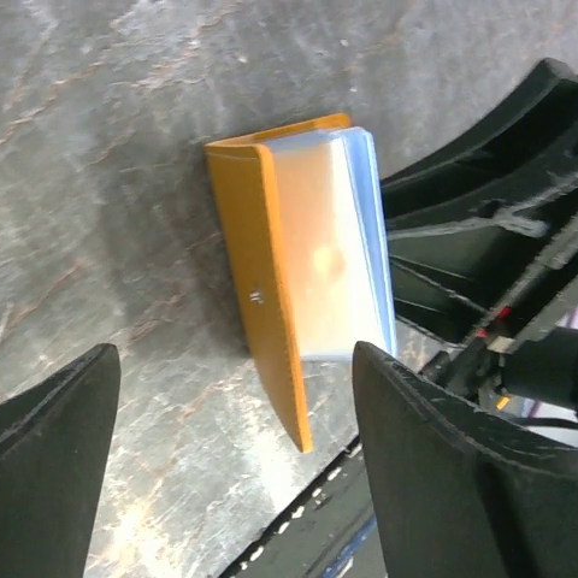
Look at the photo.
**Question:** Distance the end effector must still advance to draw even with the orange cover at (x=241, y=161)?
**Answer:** 2.4 inches

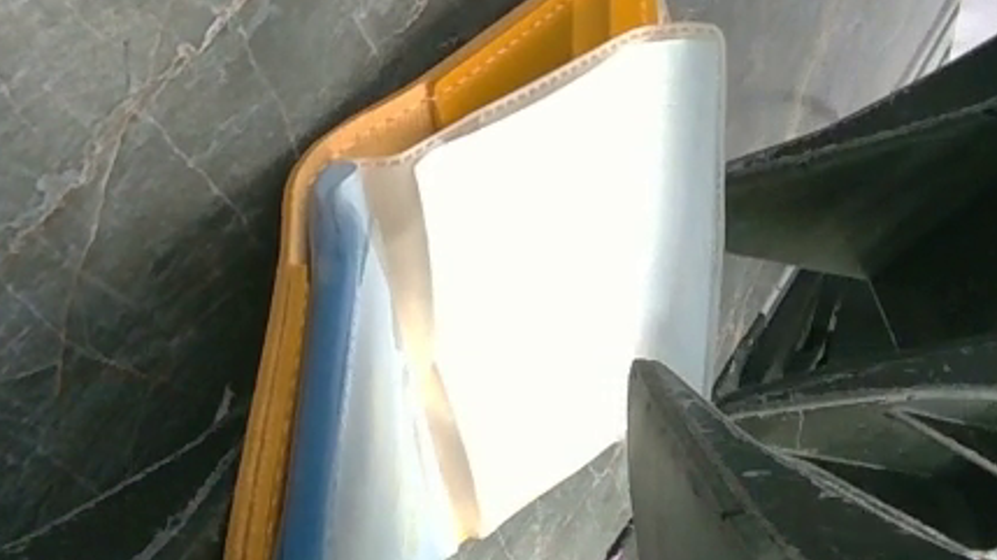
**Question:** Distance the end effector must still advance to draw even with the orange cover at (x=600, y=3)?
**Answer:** 2.6 inches

